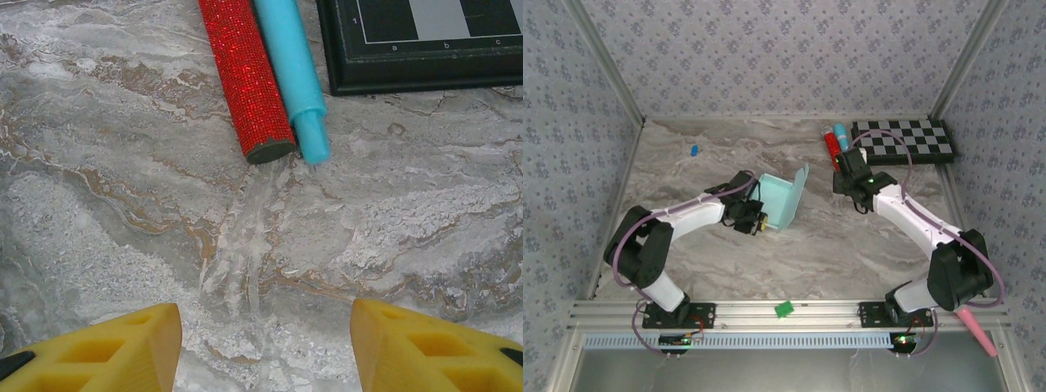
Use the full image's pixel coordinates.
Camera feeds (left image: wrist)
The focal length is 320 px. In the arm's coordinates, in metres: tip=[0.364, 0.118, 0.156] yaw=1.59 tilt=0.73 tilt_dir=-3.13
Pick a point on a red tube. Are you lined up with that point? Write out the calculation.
Red tube: at (246, 78)
Going straight down, the gripper lands at: (265, 302)
Gap right in the image ≈ -0.010 m
Gap up in the image ≈ 0.156 m
Image right, in the arm's axes = (cos(yaw), sin(yaw)) = (cos(1.59), sin(1.59)) = (-0.019, 1.000)
Image up, in the arm's axes = (-sin(yaw), cos(yaw)) = (-1.000, -0.019)
Move = gap right · image right + gap up · image up = -0.010 · (-0.019, 1.000) + 0.156 · (-1.000, -0.019) = (-0.156, -0.013) m
Goal = tip + move = (0.364, 0.118) + (-0.156, -0.013) = (0.208, 0.105) m
Length of the move = √((-0.156)² + (-0.013)²) = 0.157 m
Lined up (within 0.02 m)? 0.157 ≥ 0.02, so no
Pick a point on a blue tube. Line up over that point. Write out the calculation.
Blue tube: at (290, 68)
Going straight down, the gripper lands at: (265, 302)
Gap right in the image ≈ 0.022 m
Gap up in the image ≈ 0.166 m
Image right, in the arm's axes = (cos(yaw), sin(yaw)) = (cos(1.59), sin(1.59)) = (-0.019, 1.000)
Image up, in the arm's axes = (-sin(yaw), cos(yaw)) = (-1.000, -0.019)
Move = gap right · image right + gap up · image up = 0.022 · (-0.019, 1.000) + 0.166 · (-1.000, -0.019) = (-0.166, 0.019) m
Goal = tip + move = (0.364, 0.118) + (-0.166, 0.019) = (0.198, 0.137) m
Length of the move = √((-0.166)² + 0.019²) = 0.167 m
Already lined up (within 0.02 m)? 0.167 ≥ 0.02, so no
